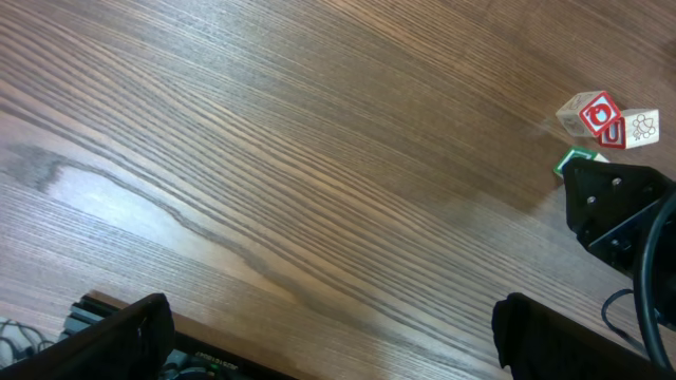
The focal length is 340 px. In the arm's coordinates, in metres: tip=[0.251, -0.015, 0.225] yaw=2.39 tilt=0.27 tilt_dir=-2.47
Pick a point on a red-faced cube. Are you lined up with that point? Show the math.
Red-faced cube: pixel (587, 115)
Going straight down, the gripper lands at: (327, 179)
Error right in the picture ~ 0.226 m
Error up in the picture ~ 0.062 m
Picture right, in the arm's axes = (cos(yaw), sin(yaw)) = (cos(2.39), sin(2.39)) = (-0.731, 0.683)
Picture up, in the arm's axes = (-sin(yaw), cos(yaw)) = (-0.683, -0.731)
Move = error right * picture right + error up * picture up = 0.226 * (-0.731, 0.683) + 0.062 * (-0.683, -0.731) = (-0.208, 0.109) m
Goal = tip + move = (0.251, -0.015) + (-0.208, 0.109) = (0.043, 0.094) m
Length of the move = sqrt((-0.208)**2 + 0.109**2) = 0.235 m
Lined up (within 0.02 m)? 0.235 >= 0.02, so no
